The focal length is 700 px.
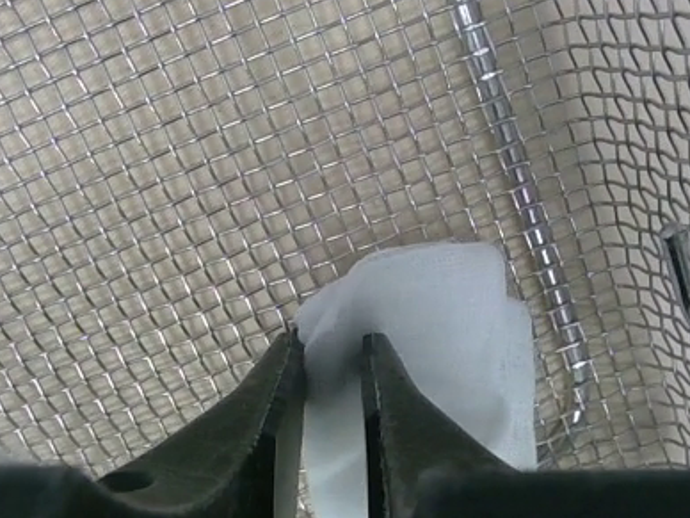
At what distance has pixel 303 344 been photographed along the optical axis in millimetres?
140

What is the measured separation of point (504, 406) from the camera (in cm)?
14.1

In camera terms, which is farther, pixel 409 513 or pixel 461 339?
pixel 461 339

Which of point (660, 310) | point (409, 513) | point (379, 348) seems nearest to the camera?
point (409, 513)

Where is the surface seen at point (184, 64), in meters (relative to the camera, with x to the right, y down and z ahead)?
(-0.031, -0.038, 0.136)

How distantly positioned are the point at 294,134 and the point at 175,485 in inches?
3.34

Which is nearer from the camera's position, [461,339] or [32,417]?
[461,339]

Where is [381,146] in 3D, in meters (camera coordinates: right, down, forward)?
(0.008, -0.023, 0.143)

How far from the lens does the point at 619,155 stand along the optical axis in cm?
13.8

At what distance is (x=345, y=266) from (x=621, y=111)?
64mm

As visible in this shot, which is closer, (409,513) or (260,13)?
(409,513)

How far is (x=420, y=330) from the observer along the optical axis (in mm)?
137

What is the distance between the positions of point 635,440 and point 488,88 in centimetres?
9.4

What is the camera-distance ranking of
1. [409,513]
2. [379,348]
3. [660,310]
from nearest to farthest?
[409,513] → [379,348] → [660,310]

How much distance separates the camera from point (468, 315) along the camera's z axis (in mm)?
138

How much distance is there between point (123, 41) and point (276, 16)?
0.097 ft

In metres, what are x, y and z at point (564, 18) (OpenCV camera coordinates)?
(0.042, -0.046, 0.131)

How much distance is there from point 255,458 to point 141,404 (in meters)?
0.085

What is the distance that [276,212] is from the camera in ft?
0.481

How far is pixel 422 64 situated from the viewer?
138 mm

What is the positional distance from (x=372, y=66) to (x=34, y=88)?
0.066 m

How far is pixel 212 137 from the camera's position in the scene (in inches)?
5.56

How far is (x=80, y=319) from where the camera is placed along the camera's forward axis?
15.3 centimetres
